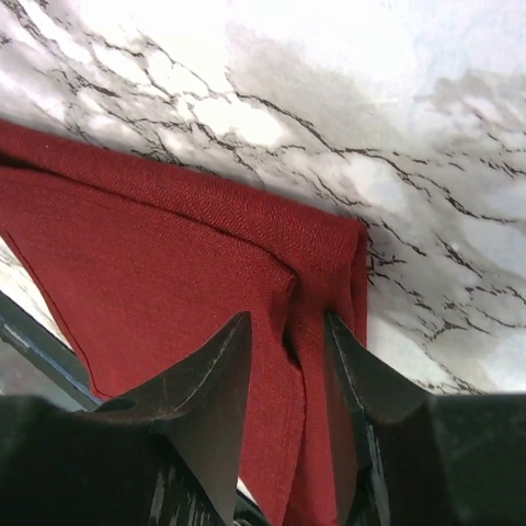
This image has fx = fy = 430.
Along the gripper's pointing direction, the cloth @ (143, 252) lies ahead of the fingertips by five centimetres.
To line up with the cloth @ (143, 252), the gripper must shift left.
